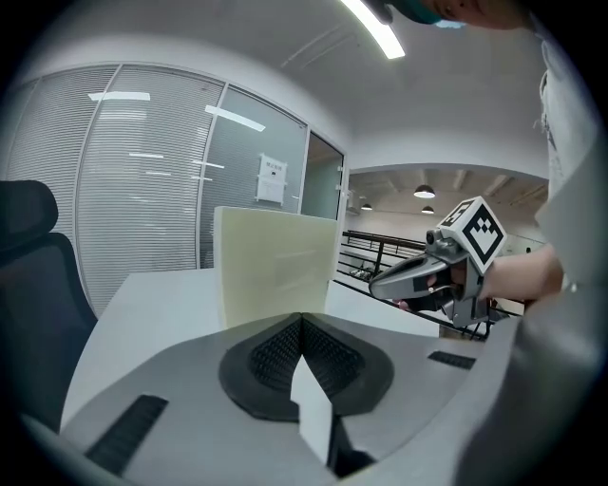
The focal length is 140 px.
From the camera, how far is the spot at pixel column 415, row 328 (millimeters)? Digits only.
320
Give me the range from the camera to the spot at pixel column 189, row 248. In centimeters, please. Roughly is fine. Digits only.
87
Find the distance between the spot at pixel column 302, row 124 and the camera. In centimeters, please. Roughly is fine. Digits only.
129
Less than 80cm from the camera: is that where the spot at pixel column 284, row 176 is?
no
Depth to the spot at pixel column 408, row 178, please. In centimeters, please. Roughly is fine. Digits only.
281
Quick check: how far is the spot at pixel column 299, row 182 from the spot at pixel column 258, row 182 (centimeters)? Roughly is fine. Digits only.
47
